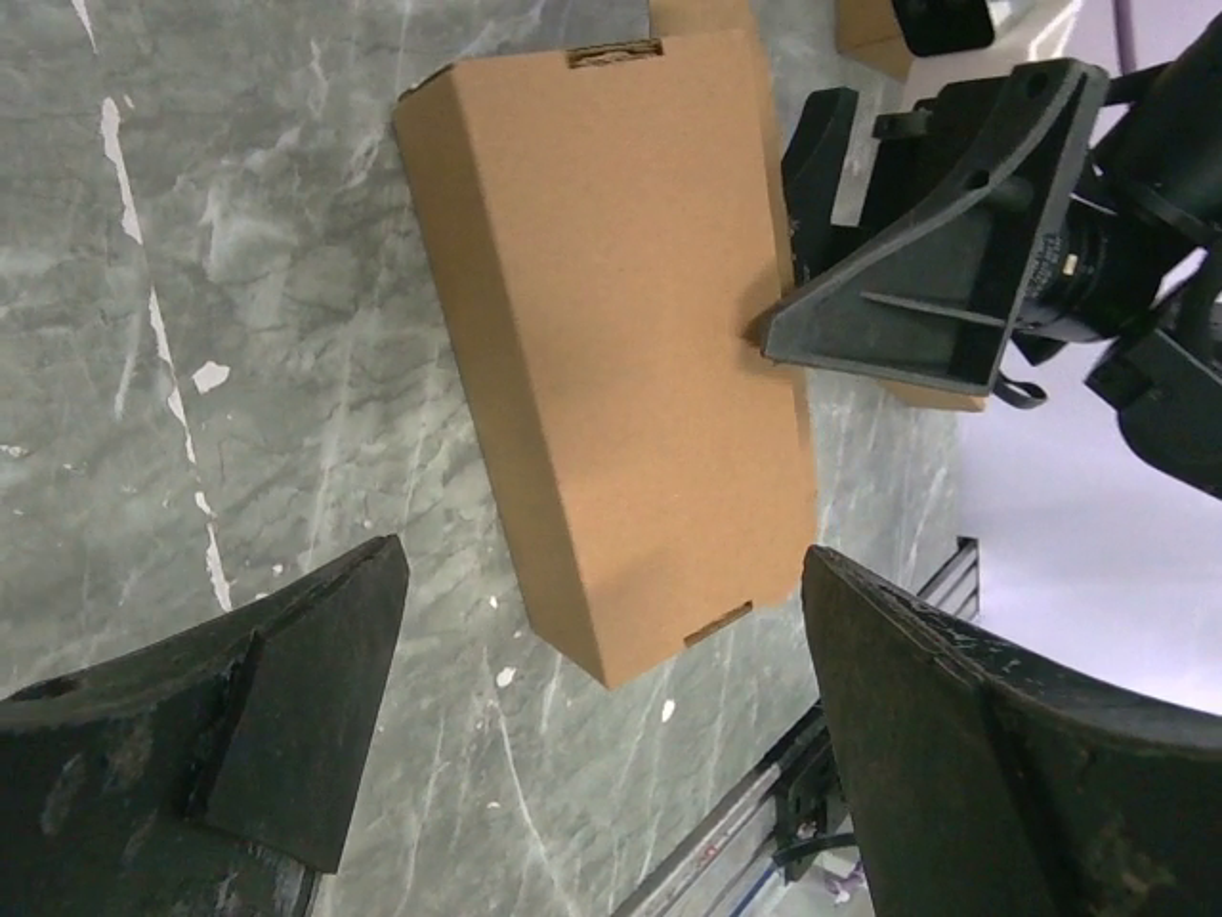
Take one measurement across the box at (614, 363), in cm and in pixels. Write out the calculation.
Physical size ≈ 18.0 cm
Endpoints: (570, 51), (658, 664)
Apparent size = sqrt((658 - 570)^2 + (664 - 51)^2) = 619 px
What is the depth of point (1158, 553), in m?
0.615
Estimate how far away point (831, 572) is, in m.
0.128
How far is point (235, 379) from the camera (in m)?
0.189
